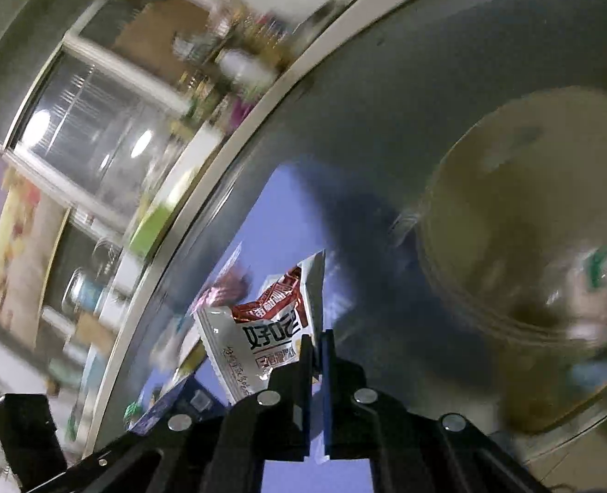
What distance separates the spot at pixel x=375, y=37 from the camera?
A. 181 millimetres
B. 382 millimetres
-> B
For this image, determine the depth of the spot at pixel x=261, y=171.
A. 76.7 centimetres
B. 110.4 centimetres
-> A
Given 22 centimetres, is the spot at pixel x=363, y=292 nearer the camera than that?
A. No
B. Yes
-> B
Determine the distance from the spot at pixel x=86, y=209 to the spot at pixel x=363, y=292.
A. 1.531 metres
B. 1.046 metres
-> A
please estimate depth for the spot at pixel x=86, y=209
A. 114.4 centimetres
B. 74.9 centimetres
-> A
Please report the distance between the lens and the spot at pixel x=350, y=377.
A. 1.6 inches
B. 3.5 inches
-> B
